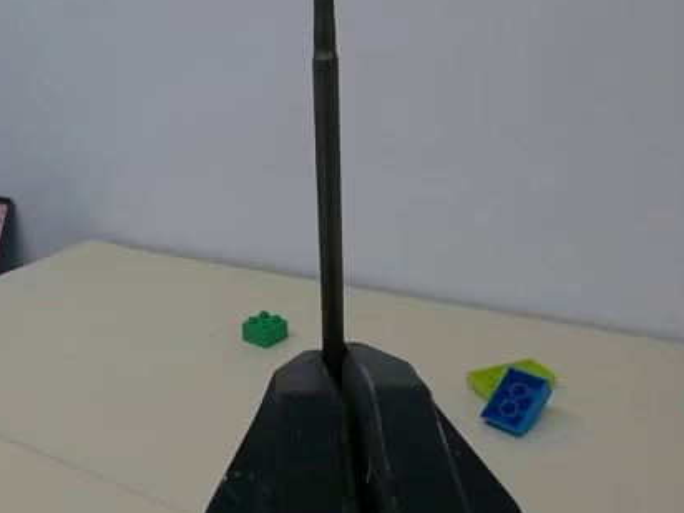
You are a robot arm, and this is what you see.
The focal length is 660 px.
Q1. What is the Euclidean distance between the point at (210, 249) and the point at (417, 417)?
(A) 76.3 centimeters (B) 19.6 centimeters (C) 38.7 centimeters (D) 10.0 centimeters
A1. (A) 76.3 centimeters

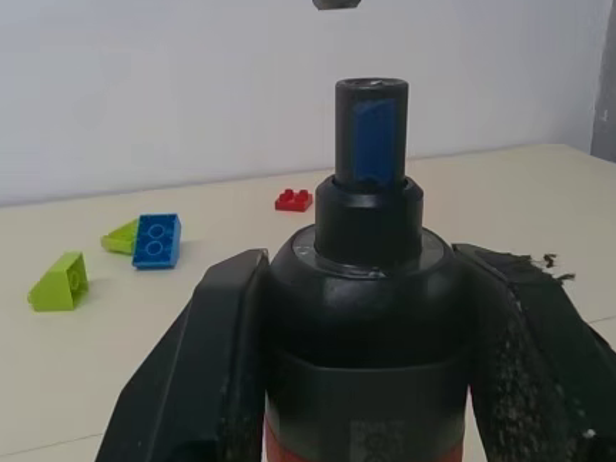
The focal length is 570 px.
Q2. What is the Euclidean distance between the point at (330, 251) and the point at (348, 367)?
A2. 1.7 centimeters

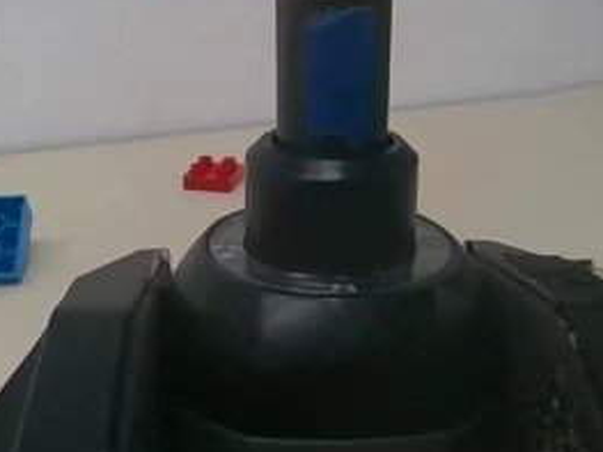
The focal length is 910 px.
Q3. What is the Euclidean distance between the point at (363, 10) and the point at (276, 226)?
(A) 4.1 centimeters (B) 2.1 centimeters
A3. (B) 2.1 centimeters

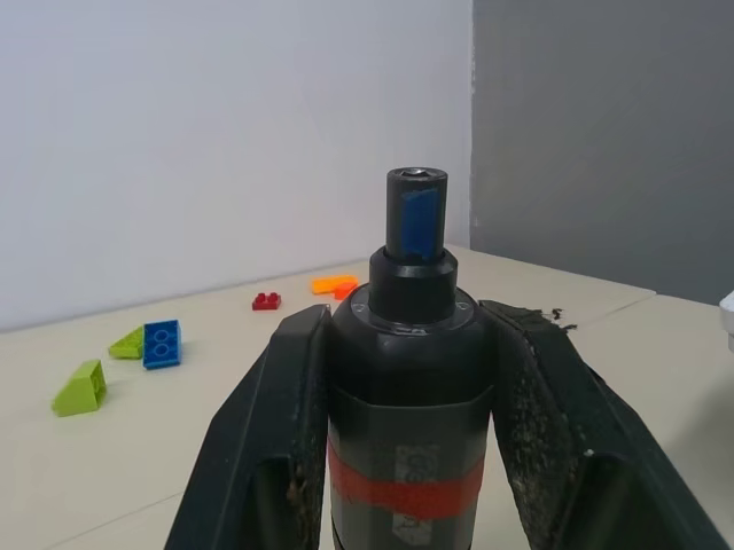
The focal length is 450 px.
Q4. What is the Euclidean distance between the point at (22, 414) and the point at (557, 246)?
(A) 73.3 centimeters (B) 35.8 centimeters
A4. (A) 73.3 centimeters

